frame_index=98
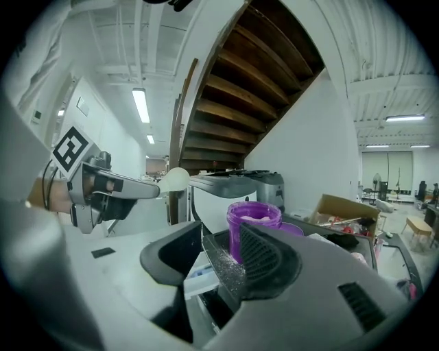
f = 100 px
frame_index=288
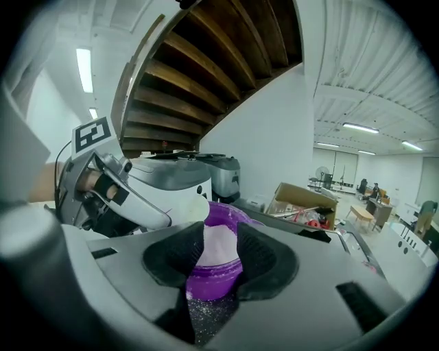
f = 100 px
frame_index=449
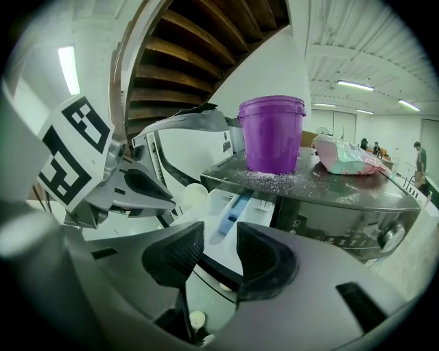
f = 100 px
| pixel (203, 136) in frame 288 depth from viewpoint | 1.778m |
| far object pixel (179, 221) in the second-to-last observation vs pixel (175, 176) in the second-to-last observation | pixel (175, 176) in the second-to-last observation |
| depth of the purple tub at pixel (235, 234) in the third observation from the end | 0.268m |
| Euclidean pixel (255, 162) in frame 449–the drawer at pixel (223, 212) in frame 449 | 0.143m |
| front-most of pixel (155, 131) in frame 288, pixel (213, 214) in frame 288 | pixel (213, 214) in frame 288 |
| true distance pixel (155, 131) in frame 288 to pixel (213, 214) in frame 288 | 1.536m |
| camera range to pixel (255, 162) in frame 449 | 0.249m |
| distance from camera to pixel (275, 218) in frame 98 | 0.249m |
